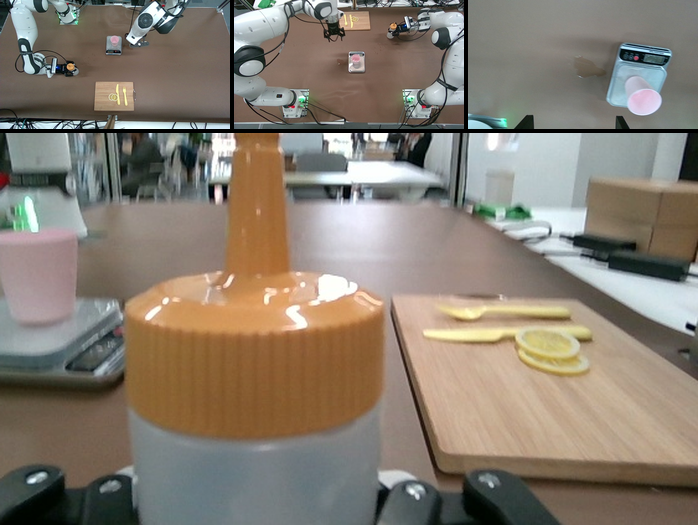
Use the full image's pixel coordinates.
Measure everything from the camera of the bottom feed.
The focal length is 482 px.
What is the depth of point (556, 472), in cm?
30.6
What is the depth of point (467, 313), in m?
0.543
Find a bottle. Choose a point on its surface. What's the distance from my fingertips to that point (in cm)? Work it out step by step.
Where the fingertips would meet: pixel (273, 444), depth ≈ 16.4 cm
Bottle: pixel (256, 353), depth ≈ 7.7 cm
Ahead = object depth − fingertip depth = 7.7 − 16.4 = -8.7 cm
Right of the fingertips ≈ 0.3 cm
Down from the fingertips ≈ -4.6 cm
Distance = √(ahead² + right² + down²) = √((-8.7)² + 0.3² + (-4.6)²) = 9.8 cm
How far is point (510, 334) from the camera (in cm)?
48.8
